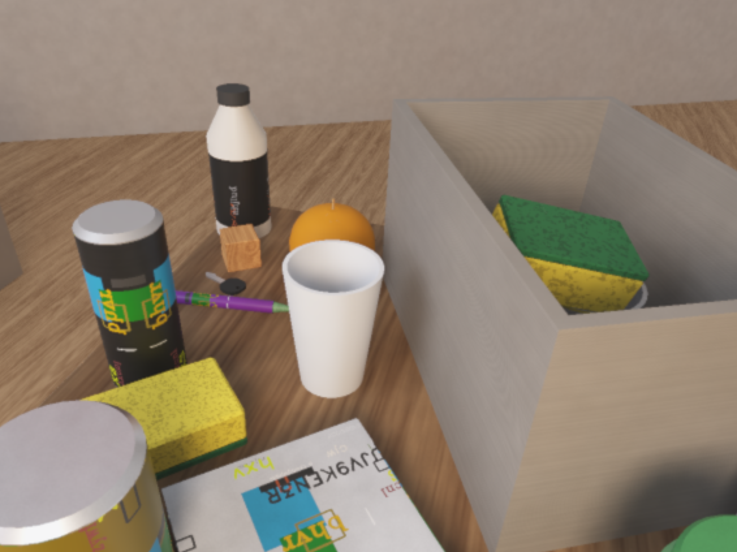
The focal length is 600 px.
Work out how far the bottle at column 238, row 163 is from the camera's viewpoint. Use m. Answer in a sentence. In this image, the depth of the bottle at column 238, row 163 is roughly 0.573 m.
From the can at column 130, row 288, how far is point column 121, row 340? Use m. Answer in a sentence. The segment joining the can at column 130, row 288 and point column 121, row 340 has a length of 0.044 m.
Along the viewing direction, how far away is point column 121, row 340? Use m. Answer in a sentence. The z-distance from the camera to point column 121, row 340 is 0.402 m.
